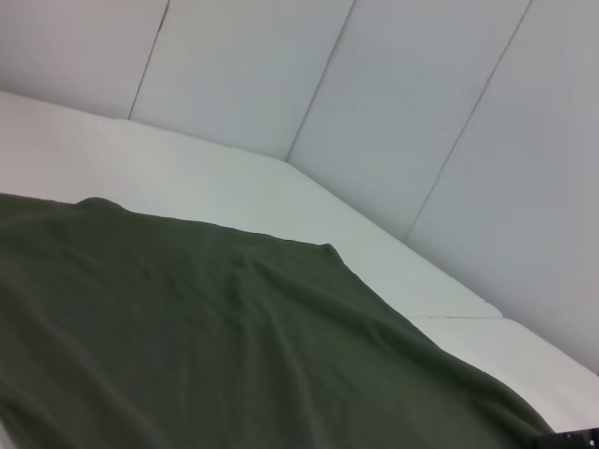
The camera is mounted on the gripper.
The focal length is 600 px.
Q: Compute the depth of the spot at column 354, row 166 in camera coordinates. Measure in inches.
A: Maybe 48.1in.
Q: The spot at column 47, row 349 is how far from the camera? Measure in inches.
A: Somewhere near 14.9in.
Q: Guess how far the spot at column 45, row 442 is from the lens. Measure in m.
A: It's 0.309m away.
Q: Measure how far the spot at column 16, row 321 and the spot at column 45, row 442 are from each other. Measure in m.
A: Around 0.111m.
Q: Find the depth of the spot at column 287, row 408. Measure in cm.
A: Looks like 43.6cm.
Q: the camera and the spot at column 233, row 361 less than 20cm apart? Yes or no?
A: no
